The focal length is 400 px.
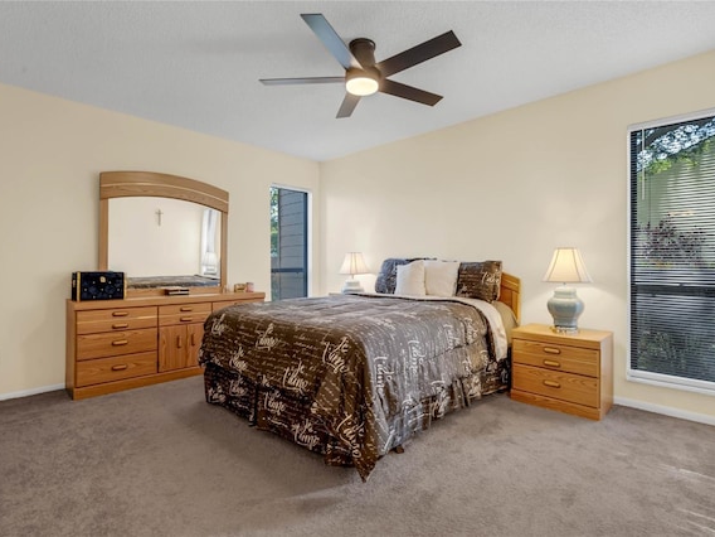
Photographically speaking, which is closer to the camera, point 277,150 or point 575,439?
point 575,439

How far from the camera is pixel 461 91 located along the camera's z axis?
3368 millimetres

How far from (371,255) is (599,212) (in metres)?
2.58

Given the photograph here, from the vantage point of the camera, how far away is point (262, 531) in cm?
166

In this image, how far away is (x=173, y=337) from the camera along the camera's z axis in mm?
3749

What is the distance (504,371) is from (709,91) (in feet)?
8.12

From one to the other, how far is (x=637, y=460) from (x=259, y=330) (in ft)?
7.53

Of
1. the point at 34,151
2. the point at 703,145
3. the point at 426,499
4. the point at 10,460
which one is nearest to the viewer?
the point at 426,499

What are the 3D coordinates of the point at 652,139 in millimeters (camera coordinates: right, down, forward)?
(2226, -971, 2969)

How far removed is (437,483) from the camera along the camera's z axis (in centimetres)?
198

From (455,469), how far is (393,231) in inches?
121

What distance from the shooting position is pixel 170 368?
3.71m

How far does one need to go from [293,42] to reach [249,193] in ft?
8.15

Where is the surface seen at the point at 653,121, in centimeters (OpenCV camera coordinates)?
(221, -109, 294)

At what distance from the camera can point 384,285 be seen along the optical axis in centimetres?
422

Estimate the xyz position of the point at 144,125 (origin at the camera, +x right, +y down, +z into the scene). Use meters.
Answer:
(-2.10, -1.41, 3.99)

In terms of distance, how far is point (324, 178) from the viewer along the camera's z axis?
18.6 feet

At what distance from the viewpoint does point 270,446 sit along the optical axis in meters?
2.39

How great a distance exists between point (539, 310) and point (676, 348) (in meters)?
0.99

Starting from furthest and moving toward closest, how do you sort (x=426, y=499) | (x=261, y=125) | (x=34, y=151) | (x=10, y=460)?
(x=261, y=125) → (x=34, y=151) → (x=10, y=460) → (x=426, y=499)

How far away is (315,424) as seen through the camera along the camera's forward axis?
2233mm

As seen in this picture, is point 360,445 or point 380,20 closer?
point 360,445

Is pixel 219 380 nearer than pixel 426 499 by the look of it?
No
